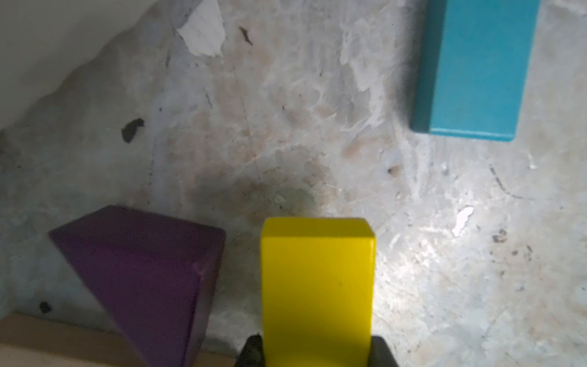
Input: Give the depth of the blue block near 484,24 relative to the camera.
Output: Measured from the camera, the blue block near 484,24 is 0.084 m away.
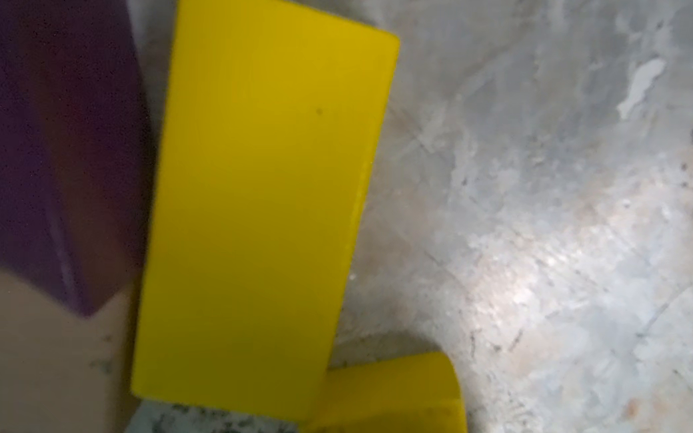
Input: Give the depth of the small yellow block near 386,420 relative to the camera.
Output: Measured from the camera, the small yellow block near 386,420 is 0.078 m away.
